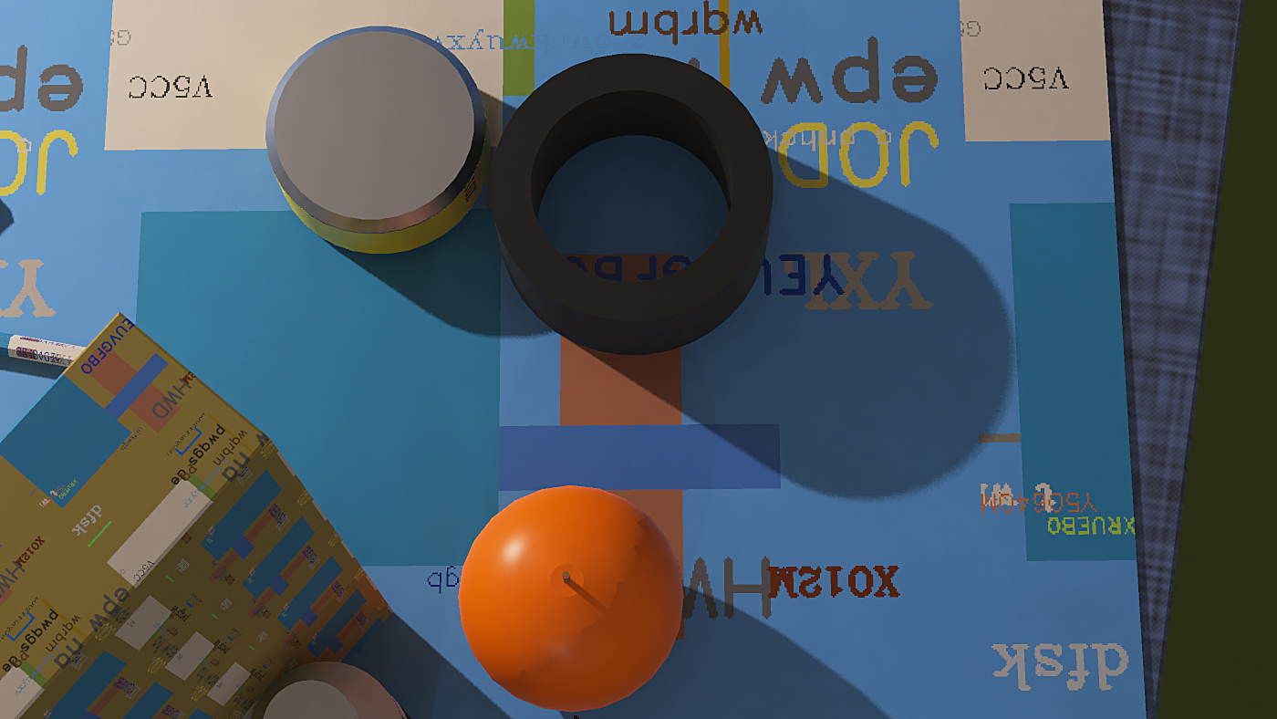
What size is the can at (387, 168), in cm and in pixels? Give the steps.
Actual span ≈ 8.8 cm
Edges: (342, 31), (414, 247)
Span in pixels = √((414 - 342)² + (247 - 31)²) = 228 px
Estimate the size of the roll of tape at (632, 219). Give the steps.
Actual span ≈ 11.4 cm
Edges: (632, 54), (632, 354)
Span in pixels = 354 - 54 = 300 px
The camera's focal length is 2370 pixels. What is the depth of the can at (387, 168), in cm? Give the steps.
Distance = focal length · actual span / span in pixels = 2370 · 8.8 / 228 = 91.5 cm
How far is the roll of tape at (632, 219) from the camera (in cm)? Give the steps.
Distance = focal length · actual span / span in pixels = 2370 · 11.4 / 300 = 90.1 cm
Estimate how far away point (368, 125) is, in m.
0.908
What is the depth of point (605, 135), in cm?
93.8
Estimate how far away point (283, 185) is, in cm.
90.5
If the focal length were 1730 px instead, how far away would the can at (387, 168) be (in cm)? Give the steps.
Distance = focal length · actual span / span in pixels = 1730 · 8.8 / 228 = 66.8 cm
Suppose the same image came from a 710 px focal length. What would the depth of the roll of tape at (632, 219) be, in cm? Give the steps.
Distance = focal length · actual span / span in pixels = 710 · 11.4 / 300 = 27.0 cm
